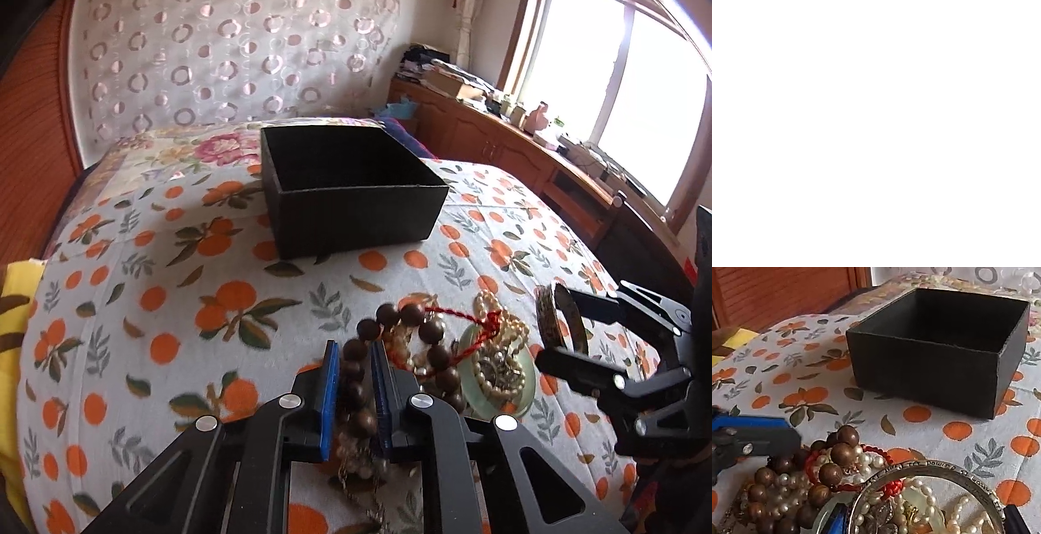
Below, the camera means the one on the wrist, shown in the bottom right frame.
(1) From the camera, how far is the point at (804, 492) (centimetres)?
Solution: about 18.0 cm
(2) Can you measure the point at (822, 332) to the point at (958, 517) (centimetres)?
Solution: about 32.3 cm
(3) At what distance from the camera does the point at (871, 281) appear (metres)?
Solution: about 2.405 m
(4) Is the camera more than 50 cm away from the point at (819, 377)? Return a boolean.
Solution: false
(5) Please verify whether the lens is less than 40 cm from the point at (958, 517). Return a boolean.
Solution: true
